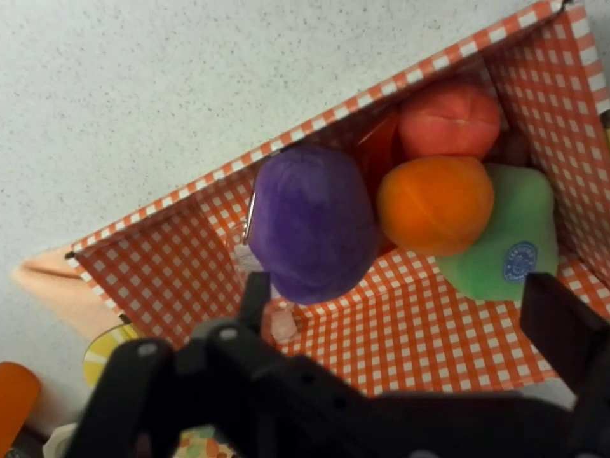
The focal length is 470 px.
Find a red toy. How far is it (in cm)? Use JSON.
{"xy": [450, 121], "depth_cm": 22.5}
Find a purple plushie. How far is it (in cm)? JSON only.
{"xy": [313, 222], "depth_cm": 20.1}
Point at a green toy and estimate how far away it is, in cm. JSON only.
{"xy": [497, 235], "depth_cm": 25.3}
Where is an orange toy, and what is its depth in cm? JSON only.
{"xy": [436, 204], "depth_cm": 21.6}
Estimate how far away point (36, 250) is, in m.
0.40
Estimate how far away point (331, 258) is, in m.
0.21
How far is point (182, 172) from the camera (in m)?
0.34
